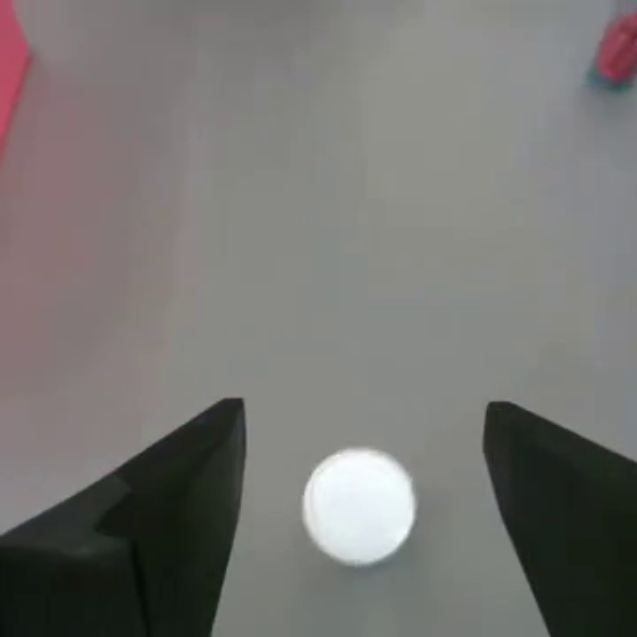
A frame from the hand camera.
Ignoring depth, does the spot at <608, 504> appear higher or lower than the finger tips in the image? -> lower
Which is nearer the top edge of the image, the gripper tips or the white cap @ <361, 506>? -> the gripper tips
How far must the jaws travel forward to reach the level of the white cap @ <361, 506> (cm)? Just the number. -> 1.5
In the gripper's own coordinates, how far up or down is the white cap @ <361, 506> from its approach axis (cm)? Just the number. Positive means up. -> -3.1
